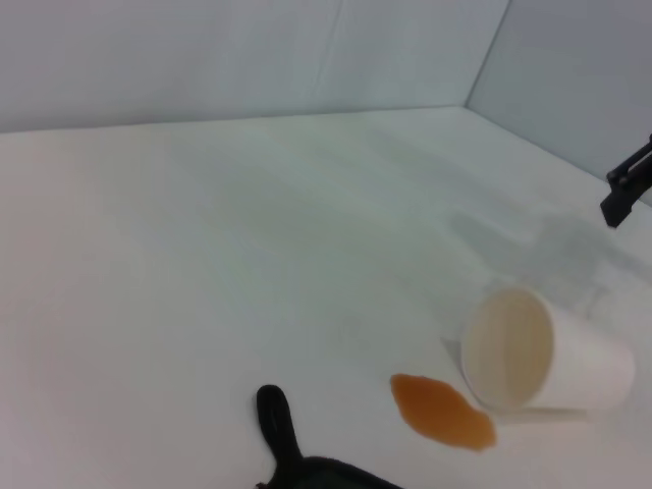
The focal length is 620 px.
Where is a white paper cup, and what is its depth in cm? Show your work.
Location: (531, 356)
Opposite edges: (470, 325), (612, 407)
Size in pixels = √((612 - 470)² + (407 - 325)²) = 164 px
Real size ≈ 10.0 cm
Depth = focal length · real size / size in pixels = 620 · 10.0 / 164 = 37.8 cm
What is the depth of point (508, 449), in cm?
34.1
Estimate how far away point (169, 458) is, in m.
0.264
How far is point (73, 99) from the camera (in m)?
0.483
